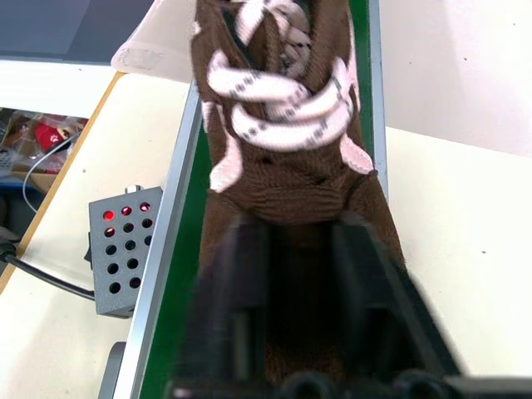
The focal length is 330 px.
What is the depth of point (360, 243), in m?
0.08
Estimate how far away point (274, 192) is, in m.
0.08
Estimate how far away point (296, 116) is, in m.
0.08
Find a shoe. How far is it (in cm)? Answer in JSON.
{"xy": [274, 62], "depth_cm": 7.6}
